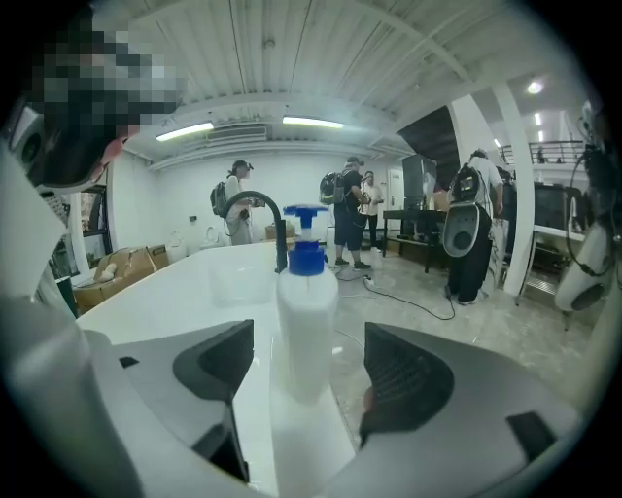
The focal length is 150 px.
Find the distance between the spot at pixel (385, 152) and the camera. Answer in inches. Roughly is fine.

I'd estimate 128 in.

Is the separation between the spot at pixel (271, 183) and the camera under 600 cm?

Yes

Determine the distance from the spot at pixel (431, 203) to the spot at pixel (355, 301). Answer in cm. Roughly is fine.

It comes to 194 cm.

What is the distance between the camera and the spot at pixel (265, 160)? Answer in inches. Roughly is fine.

That's 123 in.

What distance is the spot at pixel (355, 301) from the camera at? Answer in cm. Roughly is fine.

Looks like 121 cm.

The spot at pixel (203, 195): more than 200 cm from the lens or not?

Yes

